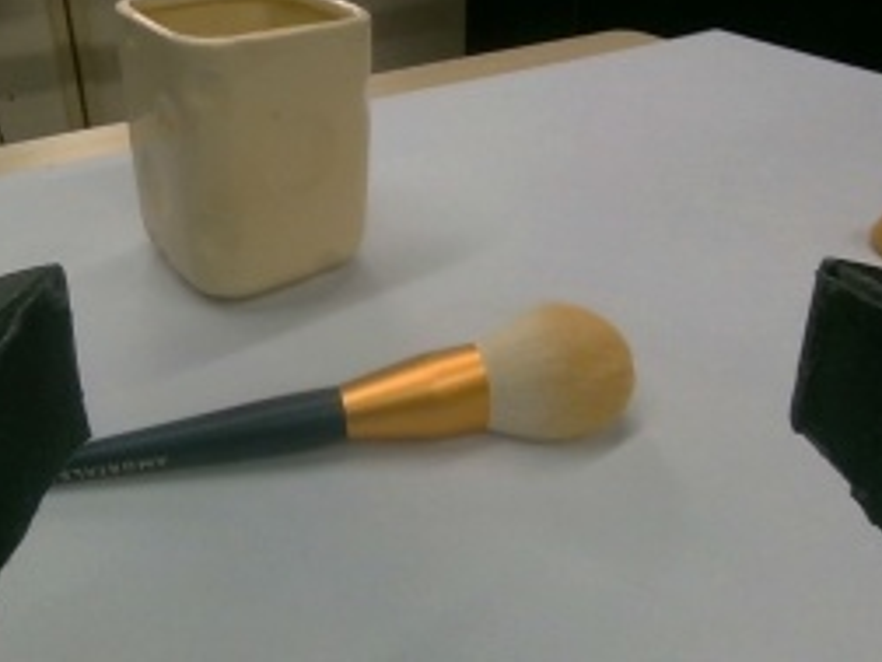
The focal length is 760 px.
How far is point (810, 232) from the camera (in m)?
0.37
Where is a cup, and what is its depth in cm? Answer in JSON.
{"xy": [243, 54], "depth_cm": 25.7}
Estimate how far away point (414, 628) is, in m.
0.19
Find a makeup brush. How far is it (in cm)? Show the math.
Pixel: (537, 383)
Opposite edges: (170, 469), (628, 354)
Size in the image = √((628 - 170)² + (469 - 354)²) = 472 px
Actual size ≈ 14.9 cm
Depth = focal length × actual size / size in the image = 760 × 14.9 / 472 = 24.0 cm
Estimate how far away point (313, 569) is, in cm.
20.5
